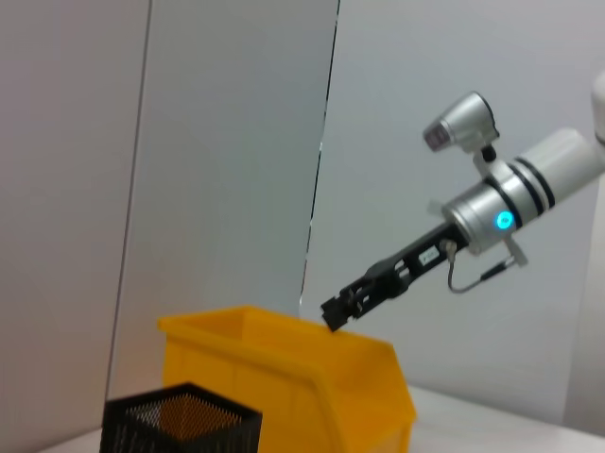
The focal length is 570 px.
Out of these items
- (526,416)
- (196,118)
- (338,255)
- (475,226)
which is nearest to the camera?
(475,226)

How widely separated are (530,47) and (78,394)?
71.3 centimetres

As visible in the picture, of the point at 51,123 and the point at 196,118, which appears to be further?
the point at 196,118

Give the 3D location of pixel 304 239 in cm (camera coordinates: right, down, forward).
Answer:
(1.4, 1.6, 92.6)

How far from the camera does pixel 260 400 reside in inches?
18.96

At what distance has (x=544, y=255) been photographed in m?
0.792

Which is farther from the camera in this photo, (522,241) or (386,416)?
(522,241)

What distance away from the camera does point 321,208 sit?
36.53 inches

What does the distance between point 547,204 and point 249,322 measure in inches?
13.04

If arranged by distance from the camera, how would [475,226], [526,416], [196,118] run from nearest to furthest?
[475,226]
[196,118]
[526,416]

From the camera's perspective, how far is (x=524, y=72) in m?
0.806

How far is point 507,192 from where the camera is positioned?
0.539 m

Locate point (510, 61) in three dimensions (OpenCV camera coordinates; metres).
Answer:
(0.300, -0.235, 0.813)

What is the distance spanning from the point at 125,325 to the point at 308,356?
18.9 cm

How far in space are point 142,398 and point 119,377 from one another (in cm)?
22.5

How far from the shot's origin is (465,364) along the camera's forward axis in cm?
83.1

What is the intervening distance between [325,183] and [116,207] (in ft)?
1.448

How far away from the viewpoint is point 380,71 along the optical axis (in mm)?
891

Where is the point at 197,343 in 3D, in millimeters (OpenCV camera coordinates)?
(-89, 103, 518)

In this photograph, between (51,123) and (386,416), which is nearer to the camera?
(51,123)

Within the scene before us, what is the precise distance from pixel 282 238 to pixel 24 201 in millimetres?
442

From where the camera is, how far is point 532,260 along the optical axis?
0.798 metres

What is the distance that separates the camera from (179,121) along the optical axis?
1.976 feet
